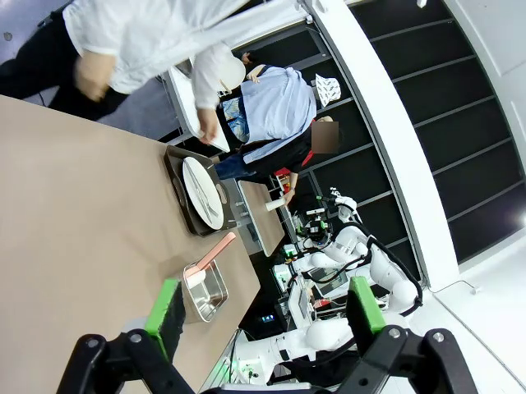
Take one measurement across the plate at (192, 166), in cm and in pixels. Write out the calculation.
Actual size: about 24.9 cm
Opposite edges: (188, 157), (217, 229)
Apparent size = sqrt((217 - 188)^2 + (229 - 157)^2) = 78 px
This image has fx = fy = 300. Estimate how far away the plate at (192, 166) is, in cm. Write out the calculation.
Depth = focal length * actual size / apparent size = 300 * 24.9 / 78 = 95.8 cm
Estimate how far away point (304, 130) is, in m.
2.083
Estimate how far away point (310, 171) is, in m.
4.380
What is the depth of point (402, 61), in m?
3.816
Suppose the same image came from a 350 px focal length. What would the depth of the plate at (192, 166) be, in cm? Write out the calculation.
Depth = focal length * actual size / apparent size = 350 * 24.9 / 78 = 111.7 cm
